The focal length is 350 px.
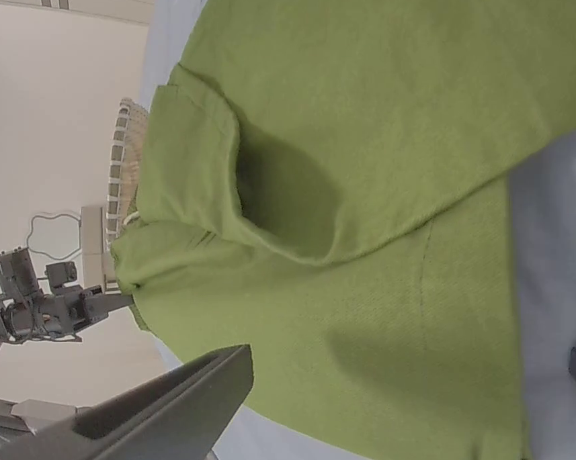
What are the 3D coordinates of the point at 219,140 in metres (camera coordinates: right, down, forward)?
(-0.041, -0.051, 0.206)

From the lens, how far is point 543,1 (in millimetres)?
59

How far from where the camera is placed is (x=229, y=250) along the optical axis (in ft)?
0.66

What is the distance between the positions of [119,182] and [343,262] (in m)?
0.50

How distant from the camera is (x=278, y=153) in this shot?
15.4 centimetres

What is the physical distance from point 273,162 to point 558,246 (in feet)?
0.39

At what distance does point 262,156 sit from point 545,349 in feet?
0.45

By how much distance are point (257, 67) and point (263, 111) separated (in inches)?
1.09

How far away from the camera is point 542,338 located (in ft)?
0.23

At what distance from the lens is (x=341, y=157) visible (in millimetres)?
121

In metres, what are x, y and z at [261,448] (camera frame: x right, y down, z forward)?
(-0.029, 0.164, 0.254)

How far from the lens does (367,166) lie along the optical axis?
4.38 inches

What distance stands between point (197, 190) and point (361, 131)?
14.4 cm

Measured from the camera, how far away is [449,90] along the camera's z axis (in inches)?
3.27

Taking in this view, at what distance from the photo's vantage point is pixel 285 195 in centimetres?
15.0

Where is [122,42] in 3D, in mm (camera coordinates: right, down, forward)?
(-1327, -1329, 2429)

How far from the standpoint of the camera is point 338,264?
4.88 inches
